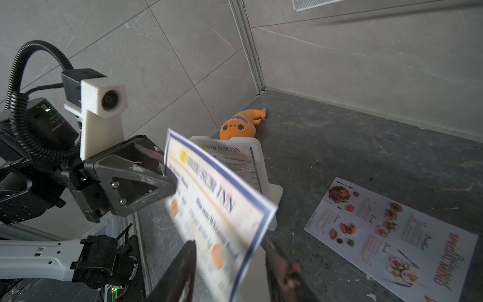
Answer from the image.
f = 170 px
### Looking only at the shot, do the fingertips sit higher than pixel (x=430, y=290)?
Yes.

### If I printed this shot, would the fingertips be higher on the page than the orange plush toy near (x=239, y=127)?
No.

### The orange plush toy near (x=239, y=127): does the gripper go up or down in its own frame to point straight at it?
It's down in the gripper's frame.

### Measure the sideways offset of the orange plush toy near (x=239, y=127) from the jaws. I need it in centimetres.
1.5 centimetres right, roughly.

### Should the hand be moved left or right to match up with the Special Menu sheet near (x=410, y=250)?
Easy: right.

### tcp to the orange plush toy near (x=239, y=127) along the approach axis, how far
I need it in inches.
About 17.3 inches, forward only.

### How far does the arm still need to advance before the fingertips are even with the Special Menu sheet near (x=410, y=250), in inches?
4.7 inches or so.

